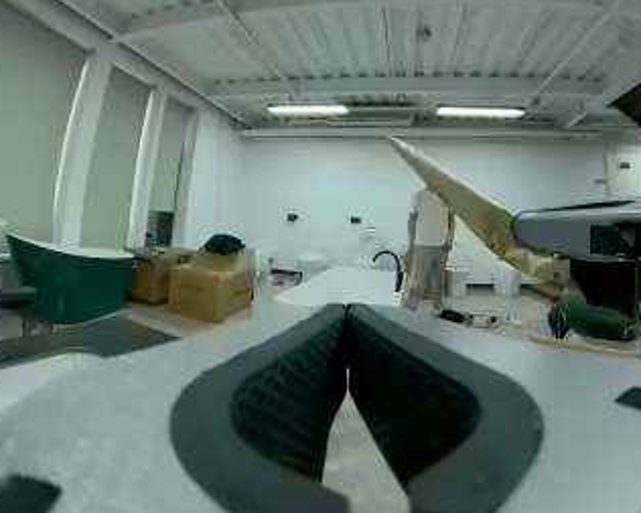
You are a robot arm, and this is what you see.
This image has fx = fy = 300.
Of the point at 538,13 and the point at 560,120, the camera is closer to the point at 538,13.
Along the camera's viewing axis, the point at 195,323 is 3.06m out.
From the lens, the point at 108,126 is about 2.94m away.
The depth at the point at 132,41 is 2.54m.
Between the point at 108,23 and the point at 222,193, the nearer to the camera turns out to be the point at 108,23.
